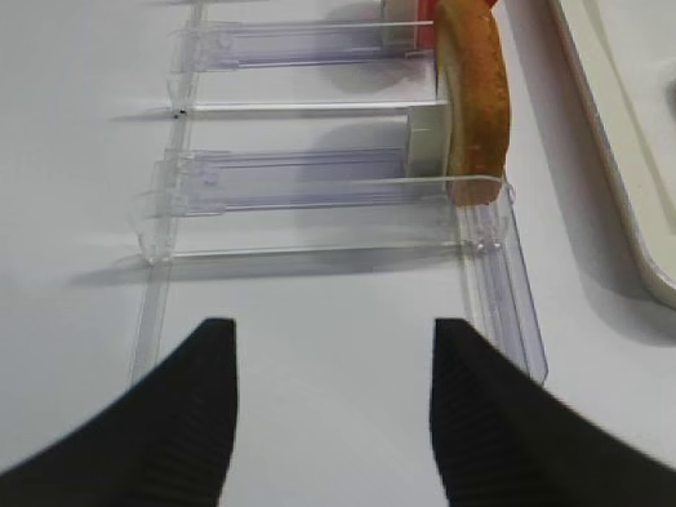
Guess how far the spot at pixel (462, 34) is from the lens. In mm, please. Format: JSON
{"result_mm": 263}
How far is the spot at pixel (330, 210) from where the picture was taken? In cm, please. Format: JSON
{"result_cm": 34.1}
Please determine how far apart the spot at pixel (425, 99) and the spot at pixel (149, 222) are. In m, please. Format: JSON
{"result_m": 0.177}
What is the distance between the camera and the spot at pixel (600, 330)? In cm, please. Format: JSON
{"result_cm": 30.7}
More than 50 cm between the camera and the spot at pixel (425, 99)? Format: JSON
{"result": false}
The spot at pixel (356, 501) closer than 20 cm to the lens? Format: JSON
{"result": false}
